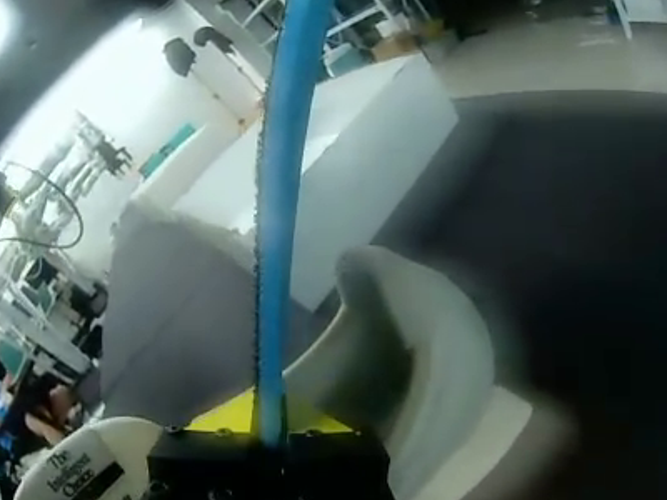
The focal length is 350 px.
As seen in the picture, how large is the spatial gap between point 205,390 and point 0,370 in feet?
9.75

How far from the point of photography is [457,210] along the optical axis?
0.969 feet

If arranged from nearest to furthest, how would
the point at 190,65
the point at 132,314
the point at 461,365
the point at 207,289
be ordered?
the point at 461,365 → the point at 207,289 → the point at 132,314 → the point at 190,65

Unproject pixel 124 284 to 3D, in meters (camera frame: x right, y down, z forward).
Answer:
(-0.605, 0.097, 0.892)

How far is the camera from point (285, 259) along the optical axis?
81 millimetres

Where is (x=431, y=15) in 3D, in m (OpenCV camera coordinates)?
(1.020, -2.200, 2.725)

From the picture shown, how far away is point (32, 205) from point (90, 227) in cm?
284.1

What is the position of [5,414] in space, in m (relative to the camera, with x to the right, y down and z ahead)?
(-1.733, 0.898, 1.119)

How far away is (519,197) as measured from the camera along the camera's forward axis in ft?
0.85

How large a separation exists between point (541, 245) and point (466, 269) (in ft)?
0.20

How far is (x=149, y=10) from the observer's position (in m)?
3.41

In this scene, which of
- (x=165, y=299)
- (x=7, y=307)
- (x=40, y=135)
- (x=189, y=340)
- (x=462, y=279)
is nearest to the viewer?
(x=462, y=279)

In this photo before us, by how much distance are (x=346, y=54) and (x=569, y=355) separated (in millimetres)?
3751

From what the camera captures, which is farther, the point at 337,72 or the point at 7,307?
the point at 337,72

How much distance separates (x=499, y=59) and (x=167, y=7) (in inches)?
162.09

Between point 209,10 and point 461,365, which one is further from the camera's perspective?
point 209,10

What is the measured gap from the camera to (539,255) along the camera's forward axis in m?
0.21

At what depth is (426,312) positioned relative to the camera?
0.13 m

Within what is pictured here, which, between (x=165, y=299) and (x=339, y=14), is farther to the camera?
(x=339, y=14)

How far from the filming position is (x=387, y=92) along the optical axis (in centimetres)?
32.2

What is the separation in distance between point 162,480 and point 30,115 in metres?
4.88

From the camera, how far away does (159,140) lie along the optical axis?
3.85 m

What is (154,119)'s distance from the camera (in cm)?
377.1
